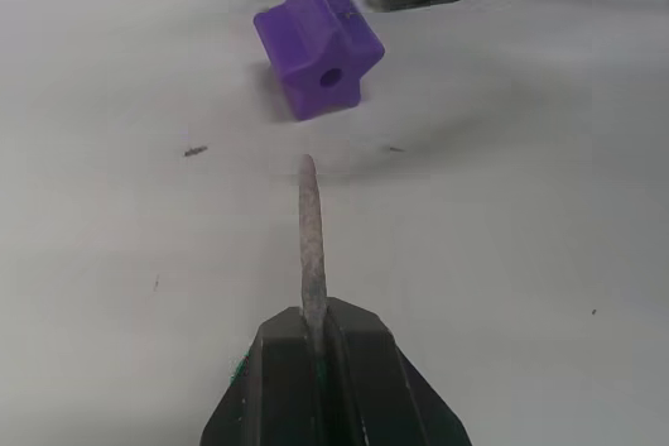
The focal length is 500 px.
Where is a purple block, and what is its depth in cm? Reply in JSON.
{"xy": [321, 44], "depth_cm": 14.2}
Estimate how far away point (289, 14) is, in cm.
15.5
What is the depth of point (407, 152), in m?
0.16
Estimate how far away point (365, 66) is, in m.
0.15
